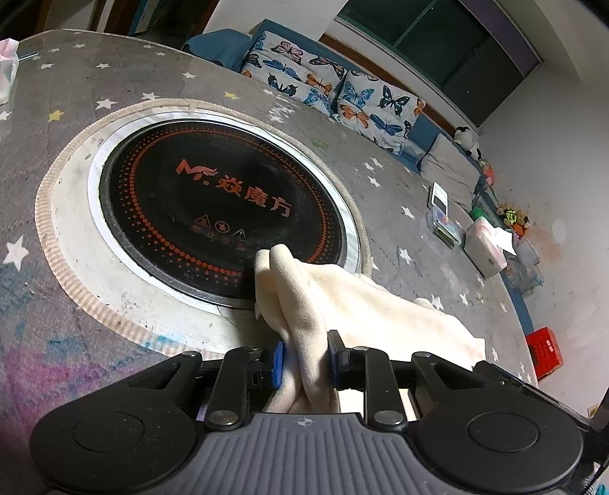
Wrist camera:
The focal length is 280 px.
The Euclidean distance from the spot at pixel 167,69 to the round black cooktop located at 213,198 measures twenty-nine centimetres.
Between the spot at pixel 435,126 and the spot at pixel 276,290, the distance is two hundred thirty-one centimetres.
Along the camera's viewing axis, the round black cooktop located at 213,198 is twenty-two centimetres out.
As for the spot at pixel 408,141 and the spot at pixel 543,339, the farther away is the spot at pixel 408,141.
The direct distance between the spot at pixel 221,92 and the spot at pixel 543,339 works out to one hundred ninety-six centimetres.
Seen from the camera, the spot at pixel 435,126 lies further off than the spot at pixel 221,92 by about one hundred fifty-four centimetres.
